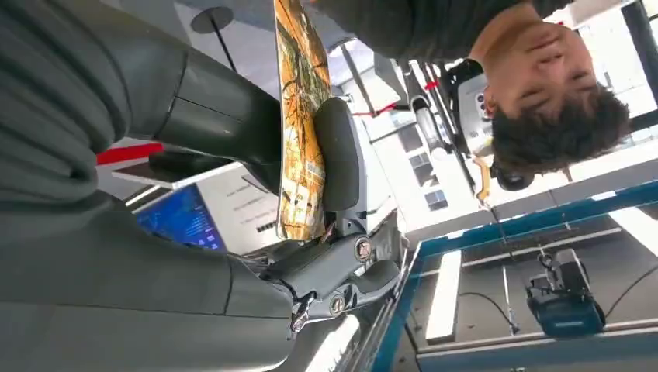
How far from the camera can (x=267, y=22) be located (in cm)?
261.7

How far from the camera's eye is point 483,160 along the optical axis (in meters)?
1.662
